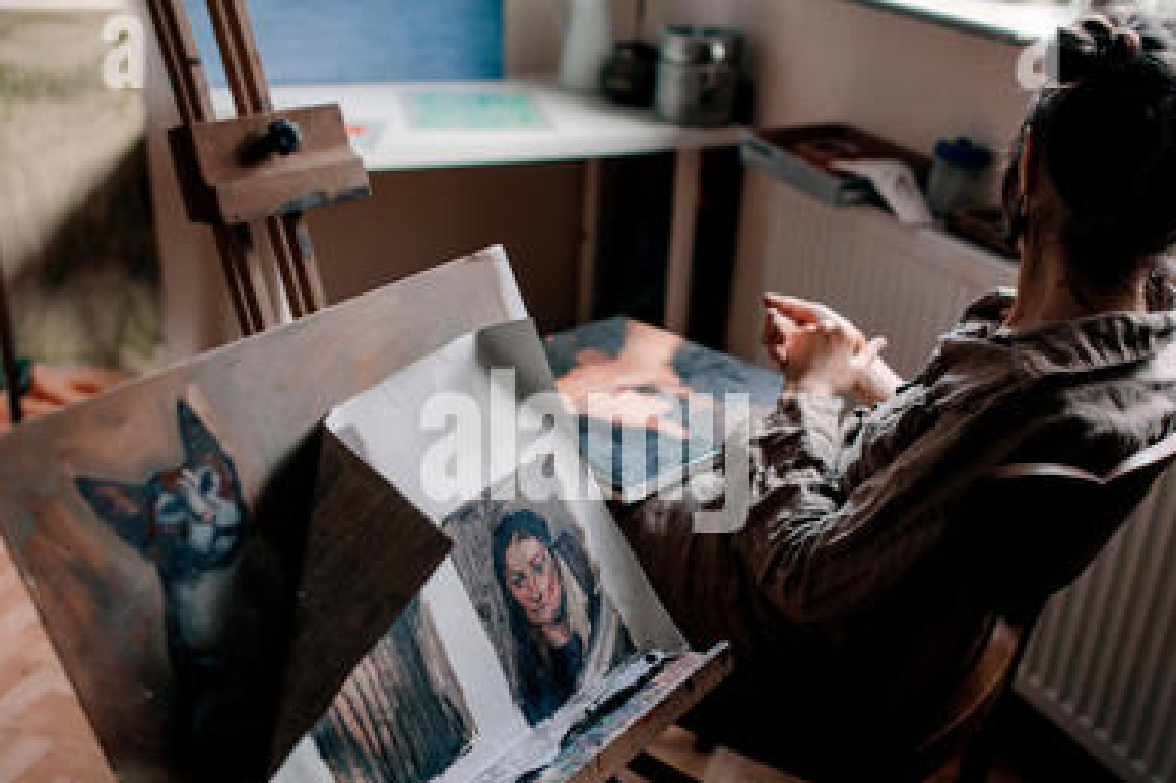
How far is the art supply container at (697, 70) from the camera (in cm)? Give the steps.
Edges: (696, 26), (696, 126)
Actual span ≈ 20.2 cm
Span in pixels = 126 - 26 = 100 px
Focal length ≈ 1150 px
Distance from the camera = focal length * actual span / span in pixels = 1150 * 20.2 / 100 = 232.3 cm
